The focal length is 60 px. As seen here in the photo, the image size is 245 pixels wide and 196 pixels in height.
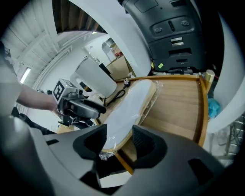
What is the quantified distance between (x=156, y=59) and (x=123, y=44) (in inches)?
14.42

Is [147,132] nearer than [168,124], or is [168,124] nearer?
[147,132]

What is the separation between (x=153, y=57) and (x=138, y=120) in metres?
0.70

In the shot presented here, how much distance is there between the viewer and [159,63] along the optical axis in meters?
0.48

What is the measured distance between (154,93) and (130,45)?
60.6cm

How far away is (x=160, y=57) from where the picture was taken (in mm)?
431

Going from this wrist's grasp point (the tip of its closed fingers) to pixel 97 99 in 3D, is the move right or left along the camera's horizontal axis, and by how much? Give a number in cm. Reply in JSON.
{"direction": "left", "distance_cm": 11.6}

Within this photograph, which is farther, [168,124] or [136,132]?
[168,124]

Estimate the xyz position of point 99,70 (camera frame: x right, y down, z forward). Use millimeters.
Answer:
(-116, -157, 311)

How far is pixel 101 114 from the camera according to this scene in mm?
308

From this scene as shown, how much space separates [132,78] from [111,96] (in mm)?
161

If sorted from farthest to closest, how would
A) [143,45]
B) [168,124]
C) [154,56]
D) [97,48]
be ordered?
[97,48] > [143,45] > [154,56] > [168,124]

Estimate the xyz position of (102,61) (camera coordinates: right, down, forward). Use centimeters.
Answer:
(-94.6, -203.2, 288.8)

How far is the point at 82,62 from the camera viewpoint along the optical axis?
9.43 inches

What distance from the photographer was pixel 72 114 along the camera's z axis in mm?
169

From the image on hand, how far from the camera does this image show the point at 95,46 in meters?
2.45

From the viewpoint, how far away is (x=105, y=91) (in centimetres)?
35.8

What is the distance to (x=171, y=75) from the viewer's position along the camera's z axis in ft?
0.49

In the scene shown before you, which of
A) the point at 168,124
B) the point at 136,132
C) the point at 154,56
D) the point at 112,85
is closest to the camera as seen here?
the point at 136,132

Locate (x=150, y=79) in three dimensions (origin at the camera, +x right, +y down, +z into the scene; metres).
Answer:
(0.126, -0.078, 0.216)

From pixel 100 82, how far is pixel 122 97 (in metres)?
0.16

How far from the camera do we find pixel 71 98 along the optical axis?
157 millimetres

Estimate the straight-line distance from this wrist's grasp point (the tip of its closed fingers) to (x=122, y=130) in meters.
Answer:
0.04

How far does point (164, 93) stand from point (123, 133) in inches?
6.36

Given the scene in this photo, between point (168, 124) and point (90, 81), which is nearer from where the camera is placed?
point (168, 124)

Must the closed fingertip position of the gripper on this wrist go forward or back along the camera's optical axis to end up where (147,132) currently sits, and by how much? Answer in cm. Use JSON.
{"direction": "back", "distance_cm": 4.8}

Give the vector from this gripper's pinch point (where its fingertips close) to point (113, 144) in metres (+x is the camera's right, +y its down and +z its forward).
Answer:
(-0.007, 0.055, 0.007)
